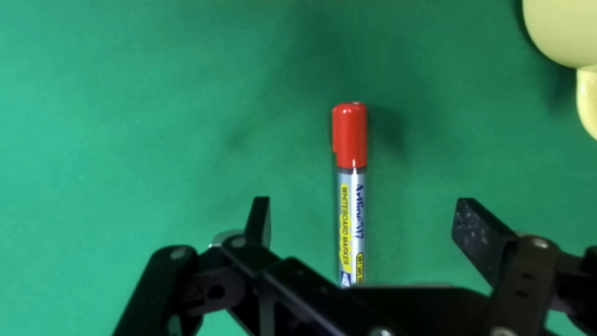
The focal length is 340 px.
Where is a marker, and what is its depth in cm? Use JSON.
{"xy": [350, 139], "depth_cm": 19.6}
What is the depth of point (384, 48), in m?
0.190
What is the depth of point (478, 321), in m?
0.076
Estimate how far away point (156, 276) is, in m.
0.097
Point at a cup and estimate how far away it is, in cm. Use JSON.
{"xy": [566, 33], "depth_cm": 16.0}
